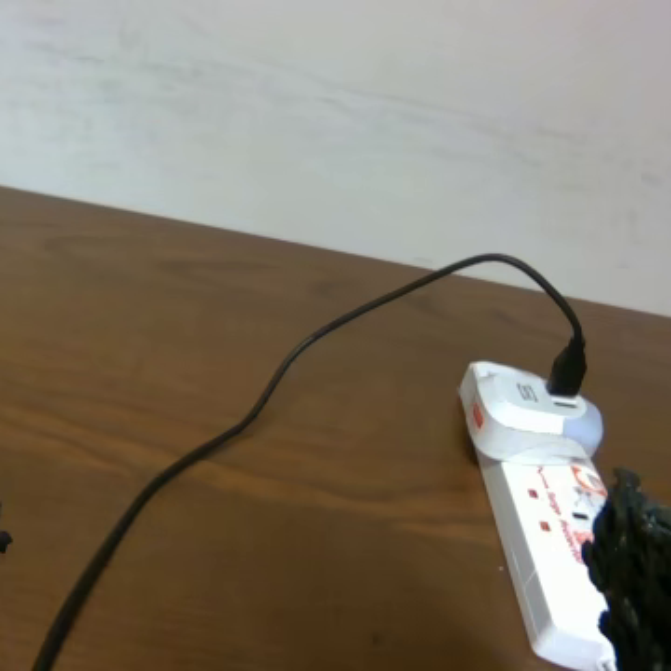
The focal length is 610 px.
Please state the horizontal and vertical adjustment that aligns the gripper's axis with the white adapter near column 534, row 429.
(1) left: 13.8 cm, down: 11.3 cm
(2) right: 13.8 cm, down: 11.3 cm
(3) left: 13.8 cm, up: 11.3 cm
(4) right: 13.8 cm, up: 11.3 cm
2
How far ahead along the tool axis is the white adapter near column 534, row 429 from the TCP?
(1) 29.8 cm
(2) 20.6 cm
2
